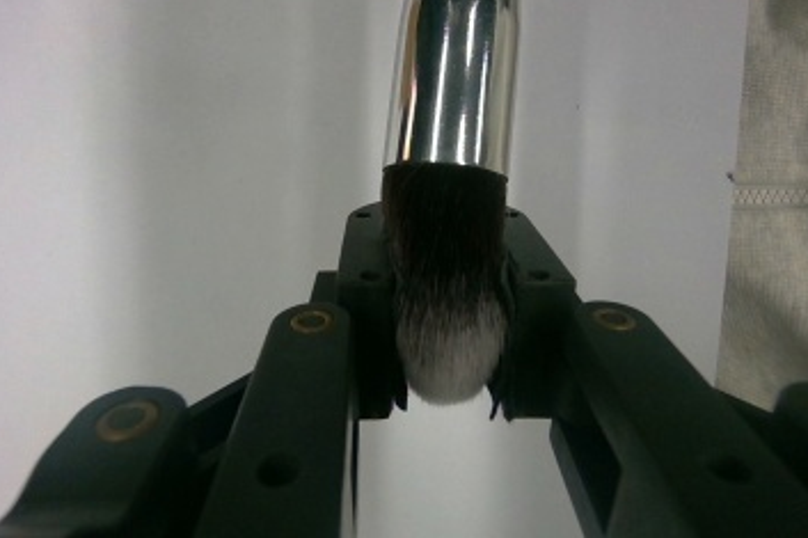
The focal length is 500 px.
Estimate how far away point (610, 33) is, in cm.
17.2
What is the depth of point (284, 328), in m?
0.08
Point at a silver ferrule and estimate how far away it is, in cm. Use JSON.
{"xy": [449, 117], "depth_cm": 8.3}
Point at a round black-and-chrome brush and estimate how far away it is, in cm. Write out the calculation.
Position in the image: (447, 147)
Edges: (382, 192), (504, 196)
Apparent size = √((504 − 382)² + (196 − 192)²) = 122 px
Actual size ≈ 2.1 cm
Distance = focal length × actual size / apparent size = 500 × 2.1 / 122 = 8.6 cm
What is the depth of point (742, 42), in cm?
17.3
